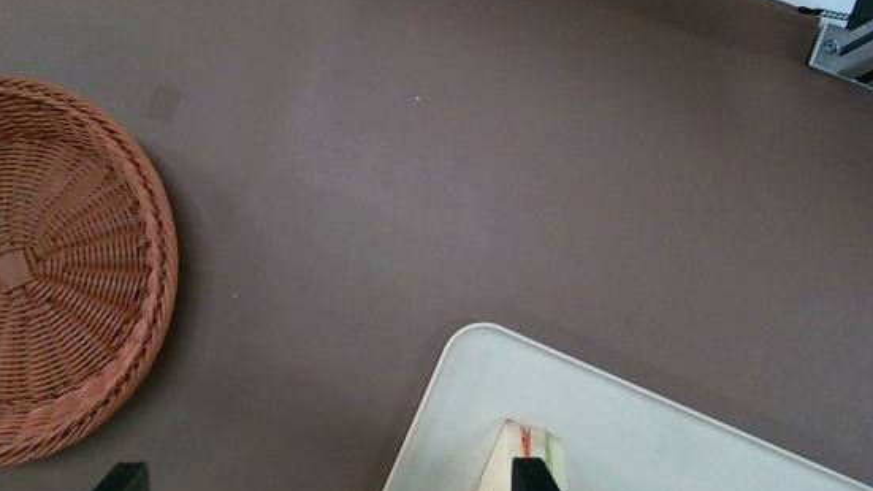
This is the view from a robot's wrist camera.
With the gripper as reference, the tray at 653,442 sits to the right.
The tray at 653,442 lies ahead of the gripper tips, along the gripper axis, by 11.6 inches.
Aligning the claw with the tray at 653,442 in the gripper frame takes 9.2 inches to the right and 6.1 inches down.
